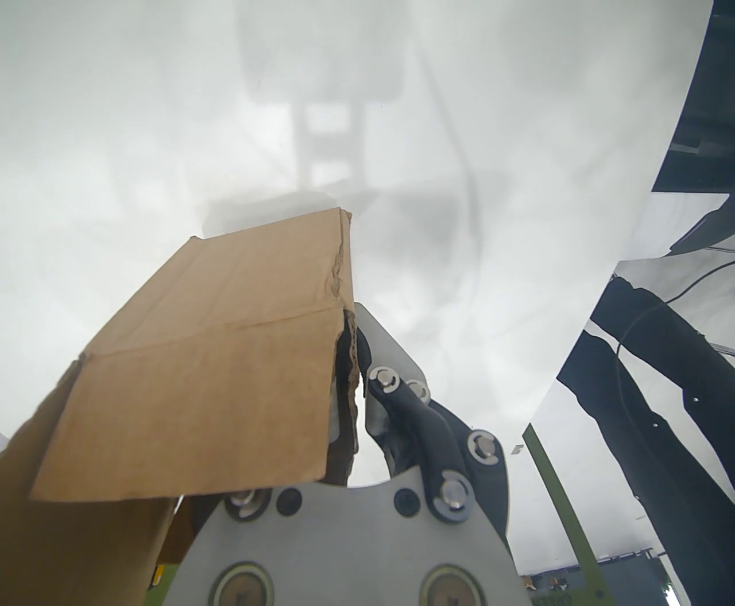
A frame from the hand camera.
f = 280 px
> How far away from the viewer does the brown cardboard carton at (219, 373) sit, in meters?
roughly 0.07 meters
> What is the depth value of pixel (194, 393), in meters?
roughly 0.06 meters
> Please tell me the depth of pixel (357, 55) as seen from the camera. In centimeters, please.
roughly 11 centimeters
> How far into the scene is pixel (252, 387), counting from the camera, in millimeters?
roughly 64 millimeters
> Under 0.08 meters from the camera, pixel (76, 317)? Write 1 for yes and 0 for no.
0
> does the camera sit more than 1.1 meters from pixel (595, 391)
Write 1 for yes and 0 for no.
0
